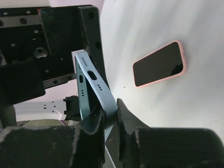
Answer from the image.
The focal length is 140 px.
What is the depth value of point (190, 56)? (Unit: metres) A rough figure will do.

around 0.26 metres

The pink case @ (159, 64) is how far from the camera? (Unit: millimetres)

around 309 millimetres

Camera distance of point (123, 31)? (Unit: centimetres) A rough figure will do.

around 45 centimetres

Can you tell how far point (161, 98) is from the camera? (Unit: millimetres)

around 312 millimetres

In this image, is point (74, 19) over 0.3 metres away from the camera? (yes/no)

no

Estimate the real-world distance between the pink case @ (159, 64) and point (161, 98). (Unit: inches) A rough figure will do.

around 3 inches

